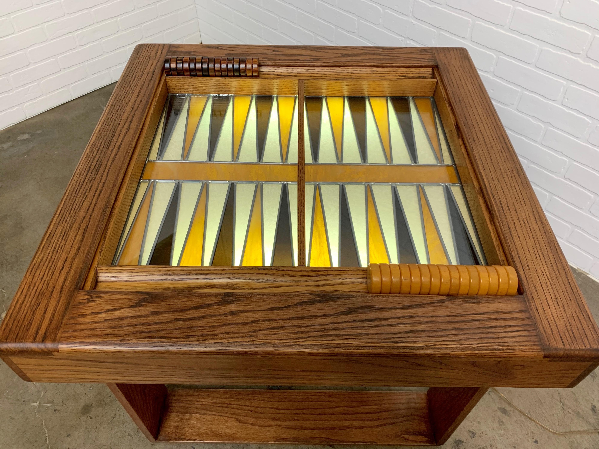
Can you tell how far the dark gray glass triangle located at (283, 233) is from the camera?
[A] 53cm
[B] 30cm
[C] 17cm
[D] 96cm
D
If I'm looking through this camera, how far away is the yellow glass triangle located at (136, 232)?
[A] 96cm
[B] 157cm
A
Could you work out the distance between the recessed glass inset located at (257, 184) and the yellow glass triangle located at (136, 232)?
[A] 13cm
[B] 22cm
B
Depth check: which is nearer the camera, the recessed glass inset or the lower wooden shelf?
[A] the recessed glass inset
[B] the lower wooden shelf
A
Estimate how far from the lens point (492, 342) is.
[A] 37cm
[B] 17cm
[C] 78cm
C
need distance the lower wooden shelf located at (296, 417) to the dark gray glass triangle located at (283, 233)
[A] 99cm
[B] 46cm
B
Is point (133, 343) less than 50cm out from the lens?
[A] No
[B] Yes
A
